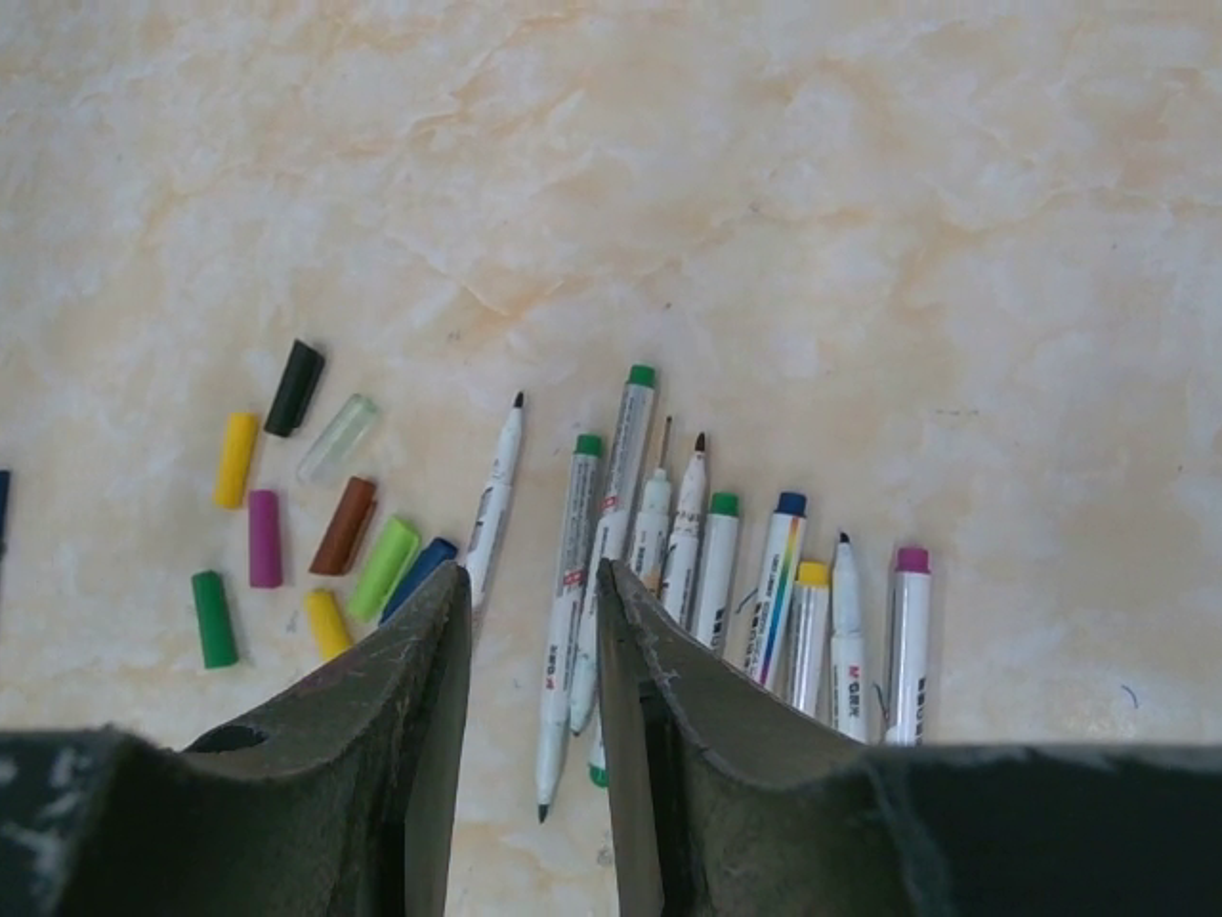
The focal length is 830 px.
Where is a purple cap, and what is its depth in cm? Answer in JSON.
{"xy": [260, 501], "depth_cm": 34.4}
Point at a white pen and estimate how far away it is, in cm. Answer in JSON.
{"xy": [587, 453], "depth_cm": 30.1}
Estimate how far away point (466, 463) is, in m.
0.32
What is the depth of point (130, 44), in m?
0.43
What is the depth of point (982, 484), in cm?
25.6
